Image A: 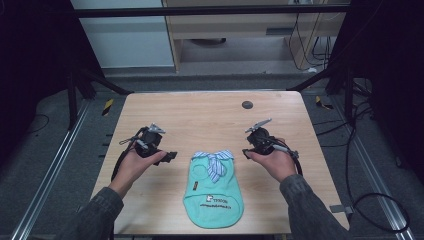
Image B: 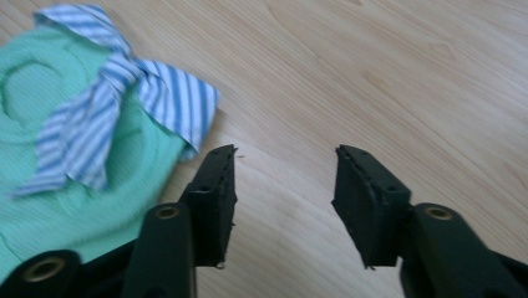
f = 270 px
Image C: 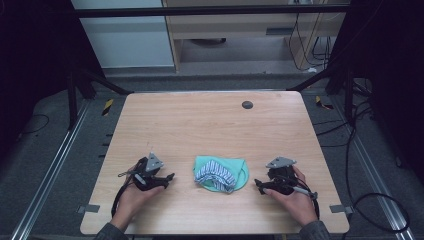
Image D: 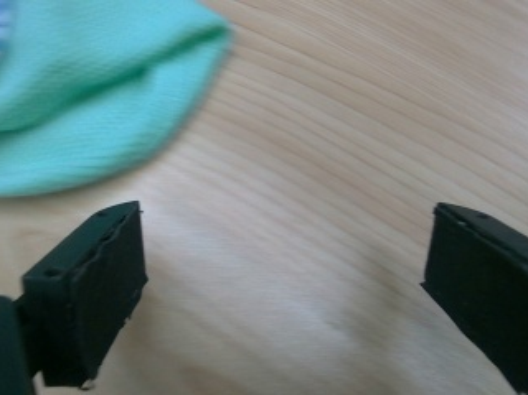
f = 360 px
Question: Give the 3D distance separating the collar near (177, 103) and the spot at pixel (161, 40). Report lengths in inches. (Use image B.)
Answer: 2.6 inches

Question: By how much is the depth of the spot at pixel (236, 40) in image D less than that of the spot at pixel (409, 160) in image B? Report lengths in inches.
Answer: 1.3 inches

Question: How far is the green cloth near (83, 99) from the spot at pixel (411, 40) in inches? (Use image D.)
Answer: 5.3 inches

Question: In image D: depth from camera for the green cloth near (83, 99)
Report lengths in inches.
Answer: 4.8 inches

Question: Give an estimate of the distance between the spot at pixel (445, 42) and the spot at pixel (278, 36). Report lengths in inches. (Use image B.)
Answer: 5.1 inches

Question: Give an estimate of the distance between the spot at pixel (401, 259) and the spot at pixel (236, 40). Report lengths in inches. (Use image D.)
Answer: 4.2 inches

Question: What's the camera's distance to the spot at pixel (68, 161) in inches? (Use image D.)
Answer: 4.5 inches

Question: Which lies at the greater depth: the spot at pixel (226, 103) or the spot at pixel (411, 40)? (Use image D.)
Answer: The spot at pixel (411, 40)

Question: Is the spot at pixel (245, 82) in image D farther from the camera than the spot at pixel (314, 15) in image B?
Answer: No

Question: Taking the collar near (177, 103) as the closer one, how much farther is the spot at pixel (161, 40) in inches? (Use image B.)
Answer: 1.3 inches

